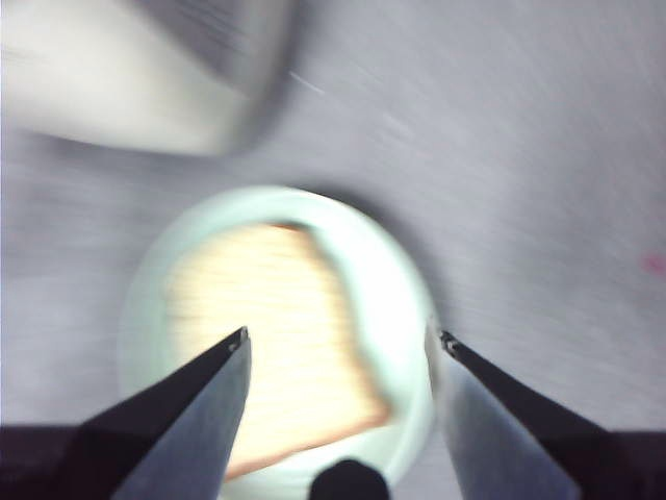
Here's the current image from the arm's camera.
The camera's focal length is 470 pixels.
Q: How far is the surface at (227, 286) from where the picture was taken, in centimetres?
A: around 30.6 cm
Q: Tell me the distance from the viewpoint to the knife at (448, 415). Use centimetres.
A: The camera can't see the knife from here.
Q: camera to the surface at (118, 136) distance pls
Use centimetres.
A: around 33.3 cm
